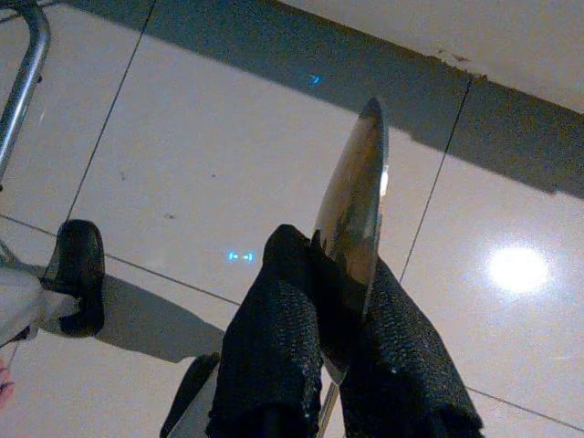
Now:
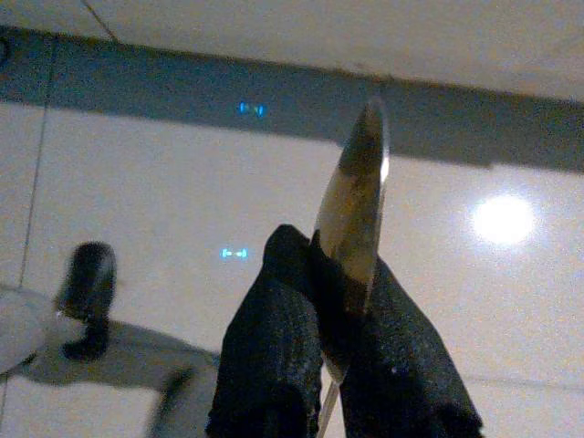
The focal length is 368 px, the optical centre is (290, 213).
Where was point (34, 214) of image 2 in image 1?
[108, 128]
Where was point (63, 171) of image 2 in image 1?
[143, 94]
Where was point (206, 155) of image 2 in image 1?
[281, 110]
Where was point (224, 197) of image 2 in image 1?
[290, 154]
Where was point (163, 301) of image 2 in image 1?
[212, 237]
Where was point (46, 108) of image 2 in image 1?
[139, 30]
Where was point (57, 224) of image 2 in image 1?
[127, 143]
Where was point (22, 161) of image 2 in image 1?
[107, 76]
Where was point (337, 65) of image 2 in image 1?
[430, 51]
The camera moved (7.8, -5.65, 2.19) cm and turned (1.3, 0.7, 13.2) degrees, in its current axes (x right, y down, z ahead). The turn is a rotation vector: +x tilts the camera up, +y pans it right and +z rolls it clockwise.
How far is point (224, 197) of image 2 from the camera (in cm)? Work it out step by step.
Same point in image 1: (290, 154)
Lens distortion: small
Without the rotation = (290, 154) rotated by (-1.3, -0.7, -13.2) degrees = (273, 165)
Shift in x = 273 − 224 = 49 px
Pixels from centre = 273 − 290 = -17 px
Depth = (focal length × move right − pixels from centre × move ahead) / shift = (368 × 7.8 − (-17) × 2.19) / 49 = (2870.4 − (-37.23)) / 49 = 2907.63 / 49 = 59.3 cm
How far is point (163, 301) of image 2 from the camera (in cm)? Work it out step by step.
Same point in image 1: (212, 237)
Lens distortion: small
Without the rotation = (212, 237) rotated by (-1.3, -0.7, -13.2) degrees = (216, 263)
Shift in x = 216 − 163 = 53 px
Pixels from centre = 216 − 290 = -74 px
Depth = (focal length × move right − pixels from centre × move ahead) / shift = (368 × 7.8 − (-74) × 2.19) / 53 = (2870.4 − (-162.06)) / 53 = 3032.46 / 53 = 57.2 cm
